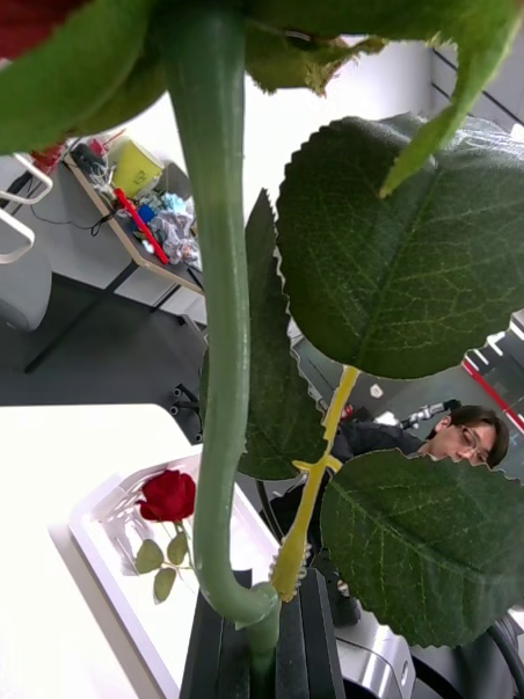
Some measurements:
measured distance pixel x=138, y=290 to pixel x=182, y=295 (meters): 0.54
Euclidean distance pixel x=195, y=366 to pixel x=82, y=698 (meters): 3.12
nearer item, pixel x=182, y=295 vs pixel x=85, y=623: pixel x=85, y=623
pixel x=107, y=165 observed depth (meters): 2.22
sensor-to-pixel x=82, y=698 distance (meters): 0.45
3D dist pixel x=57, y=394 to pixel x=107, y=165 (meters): 1.13
